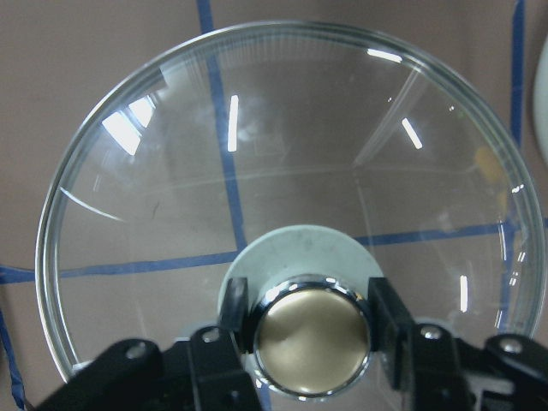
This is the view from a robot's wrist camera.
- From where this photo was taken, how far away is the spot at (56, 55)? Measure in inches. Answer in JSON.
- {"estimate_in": 12.1}
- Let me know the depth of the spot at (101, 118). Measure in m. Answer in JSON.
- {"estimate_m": 0.189}
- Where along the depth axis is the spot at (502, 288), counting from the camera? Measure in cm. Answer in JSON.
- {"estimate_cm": 36.2}
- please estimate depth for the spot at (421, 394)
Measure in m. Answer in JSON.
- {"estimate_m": 0.080}
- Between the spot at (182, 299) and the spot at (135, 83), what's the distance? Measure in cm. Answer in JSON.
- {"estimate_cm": 22.9}
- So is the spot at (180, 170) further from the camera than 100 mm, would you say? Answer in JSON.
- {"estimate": true}
